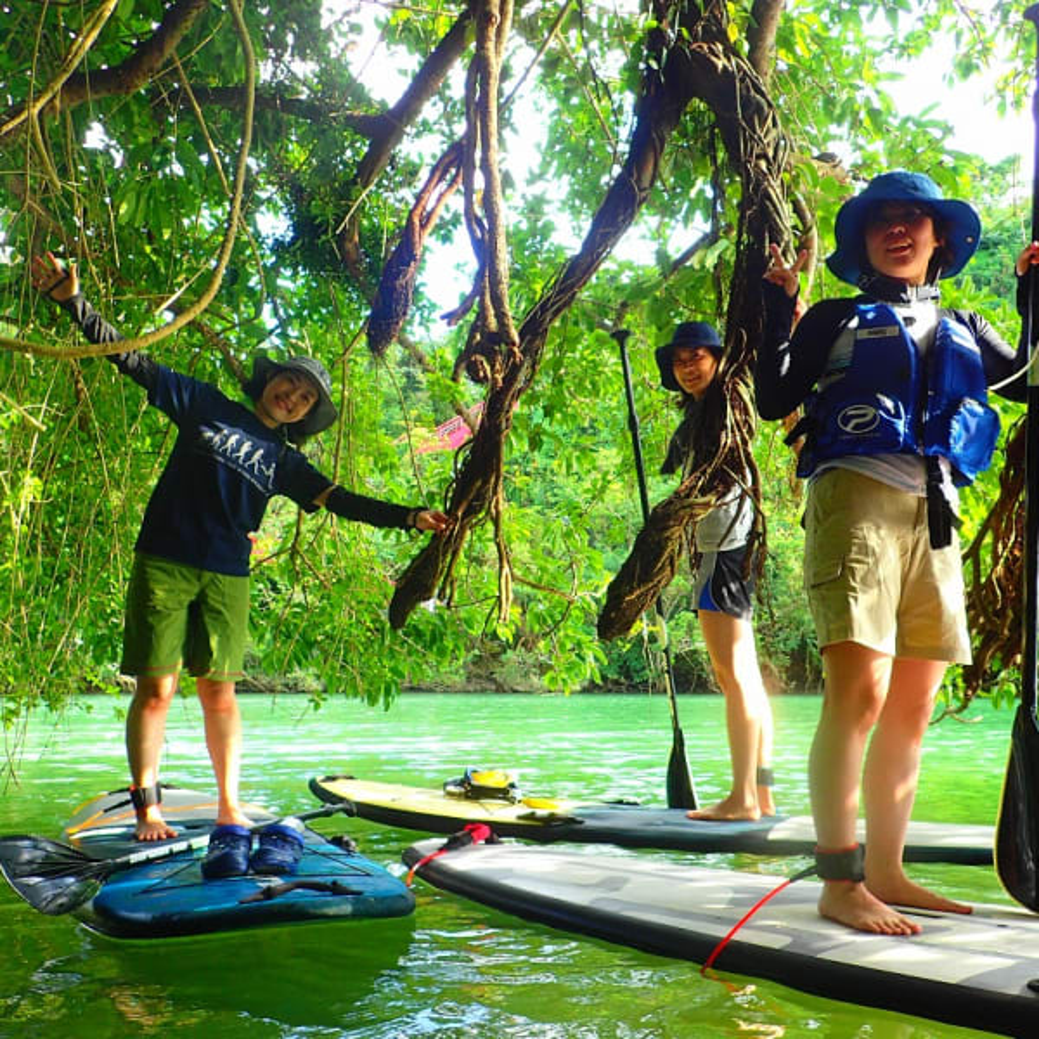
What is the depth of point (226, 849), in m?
2.809
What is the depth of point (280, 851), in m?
2.863
